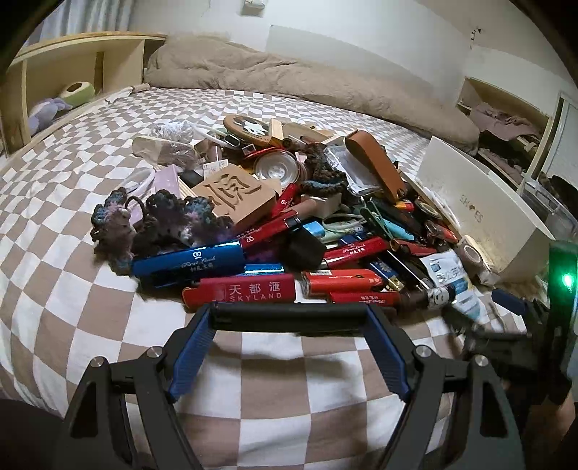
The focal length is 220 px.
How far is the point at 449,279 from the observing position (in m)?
0.187

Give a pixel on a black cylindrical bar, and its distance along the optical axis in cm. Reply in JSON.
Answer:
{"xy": [287, 314], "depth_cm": 10.8}

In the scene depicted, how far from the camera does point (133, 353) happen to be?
0.103m

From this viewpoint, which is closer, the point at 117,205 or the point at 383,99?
the point at 117,205

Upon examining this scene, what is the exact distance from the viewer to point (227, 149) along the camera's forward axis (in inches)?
10.58

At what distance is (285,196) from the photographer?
23.6 cm

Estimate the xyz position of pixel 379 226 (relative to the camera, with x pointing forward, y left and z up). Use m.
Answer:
(0.227, -0.101, 0.024)

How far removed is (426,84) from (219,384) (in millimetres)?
1561

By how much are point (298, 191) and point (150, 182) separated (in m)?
0.159

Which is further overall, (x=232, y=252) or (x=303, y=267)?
(x=303, y=267)

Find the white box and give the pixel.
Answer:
(480, 217)

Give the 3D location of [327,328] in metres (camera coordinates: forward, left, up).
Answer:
(0.110, -0.021, -0.042)

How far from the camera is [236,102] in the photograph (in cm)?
59.6

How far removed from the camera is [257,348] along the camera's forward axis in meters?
0.132

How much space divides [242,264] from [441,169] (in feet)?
1.391

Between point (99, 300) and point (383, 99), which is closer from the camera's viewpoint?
point (99, 300)

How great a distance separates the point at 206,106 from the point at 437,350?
0.741 meters

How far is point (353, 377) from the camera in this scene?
0.409 feet

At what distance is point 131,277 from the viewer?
0.452ft

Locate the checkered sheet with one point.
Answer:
(90, 289)
